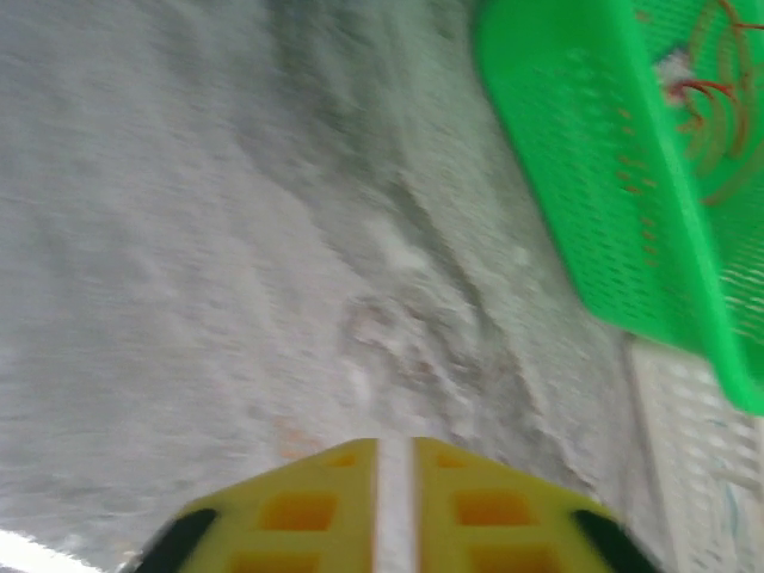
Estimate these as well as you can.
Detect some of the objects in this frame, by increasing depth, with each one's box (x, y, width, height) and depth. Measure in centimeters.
green plastic basket: [475, 0, 289, 414], 17.7 cm
white plastic basket: [631, 340, 133, 233], 28.7 cm
red wire: [673, 79, 62, 21], 32.2 cm

